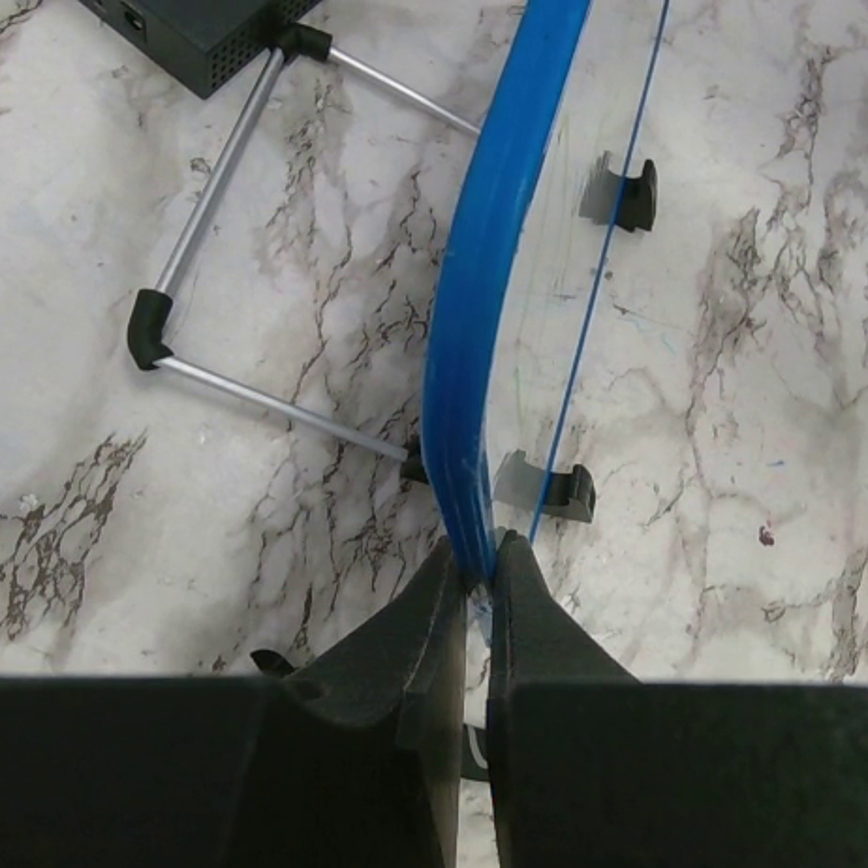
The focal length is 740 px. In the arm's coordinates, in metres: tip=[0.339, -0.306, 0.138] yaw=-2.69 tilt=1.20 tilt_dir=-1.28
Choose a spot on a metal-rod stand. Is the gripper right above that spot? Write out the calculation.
Metal-rod stand: at (299, 38)
Going straight down, the gripper lands at: (368, 606)
Gap right in the picture ≈ -0.043 m
Gap up in the picture ≈ 0.214 m
Picture right, in the arm's axes = (cos(yaw), sin(yaw)) = (cos(-2.69), sin(-2.69)) = (-0.900, -0.436)
Picture up, in the arm's axes = (-sin(yaw), cos(yaw)) = (0.436, -0.900)
Move = gap right × picture right + gap up × picture up = -0.043 × (-0.900, -0.436) + 0.214 × (0.436, -0.900) = (0.132, -0.174) m
Target = tip + move = (0.339, -0.306) + (0.132, -0.174) = (0.471, -0.480) m
Length of the move = √(0.132² + (-0.174)²) = 0.218 m
Lined up (within 0.02 m)? 0.218 ≥ 0.02, so no
